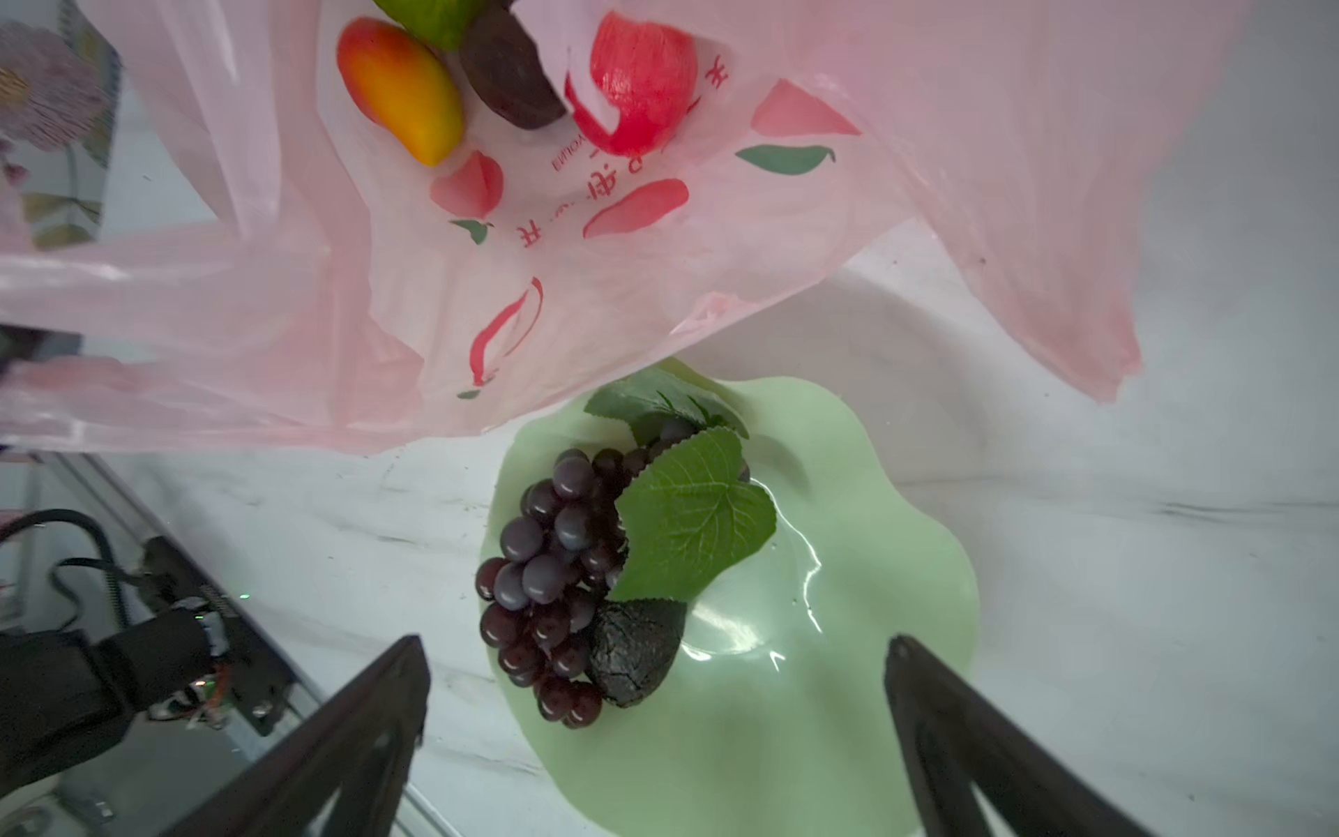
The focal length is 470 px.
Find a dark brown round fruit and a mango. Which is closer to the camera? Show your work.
Dark brown round fruit: at (636, 650), depth ≈ 22.6 cm
Mango: at (402, 92), depth ≈ 25.2 cm
Depths: 22.6 < 25.2
Answer: dark brown round fruit
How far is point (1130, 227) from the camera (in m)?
0.19
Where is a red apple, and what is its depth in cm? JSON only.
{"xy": [636, 85], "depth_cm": 19.8}
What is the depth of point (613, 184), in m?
0.26
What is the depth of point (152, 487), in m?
0.44
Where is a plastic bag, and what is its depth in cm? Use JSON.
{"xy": [653, 238], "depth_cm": 25.7}
